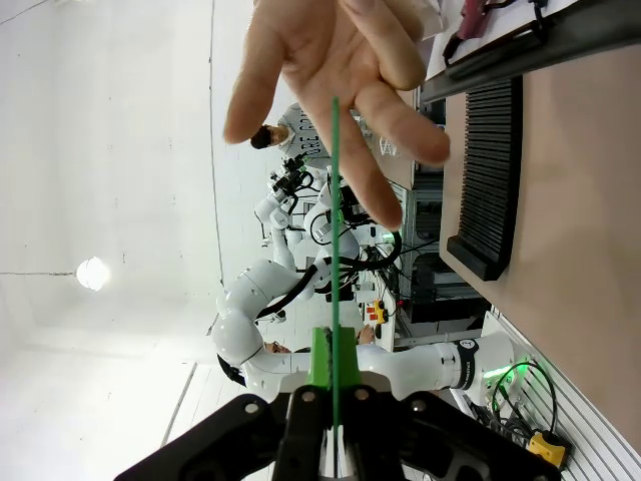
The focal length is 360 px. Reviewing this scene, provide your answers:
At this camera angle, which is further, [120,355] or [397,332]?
[120,355]

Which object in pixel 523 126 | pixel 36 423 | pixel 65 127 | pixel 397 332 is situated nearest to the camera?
pixel 523 126

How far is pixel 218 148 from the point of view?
16.472ft

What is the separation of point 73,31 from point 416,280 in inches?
232.04

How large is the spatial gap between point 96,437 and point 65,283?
3.439m

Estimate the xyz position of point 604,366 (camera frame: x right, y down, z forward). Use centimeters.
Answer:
(34.6, 14.5, 32.9)

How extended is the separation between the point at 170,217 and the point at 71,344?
96.92 inches

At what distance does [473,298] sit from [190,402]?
2912 mm

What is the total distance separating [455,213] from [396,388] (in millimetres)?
415

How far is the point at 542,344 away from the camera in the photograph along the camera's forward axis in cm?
47.1

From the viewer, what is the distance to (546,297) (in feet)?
1.532

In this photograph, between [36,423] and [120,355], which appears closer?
[36,423]

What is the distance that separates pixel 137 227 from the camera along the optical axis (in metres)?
5.206

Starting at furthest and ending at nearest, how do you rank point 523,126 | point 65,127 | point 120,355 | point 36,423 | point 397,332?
point 65,127 → point 120,355 → point 36,423 → point 397,332 → point 523,126

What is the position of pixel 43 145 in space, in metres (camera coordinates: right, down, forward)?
(-4.474, -1.645, 4.384)

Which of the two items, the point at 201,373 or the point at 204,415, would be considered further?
the point at 201,373

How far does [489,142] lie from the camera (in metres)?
0.589

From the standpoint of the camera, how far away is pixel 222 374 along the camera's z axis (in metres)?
3.862

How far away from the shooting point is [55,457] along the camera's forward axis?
227.3 cm

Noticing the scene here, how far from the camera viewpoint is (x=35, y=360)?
360.6 centimetres

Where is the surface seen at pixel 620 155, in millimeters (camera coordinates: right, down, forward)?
(343, -106, 303)

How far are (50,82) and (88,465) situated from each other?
5334 millimetres

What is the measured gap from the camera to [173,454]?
0.080 metres
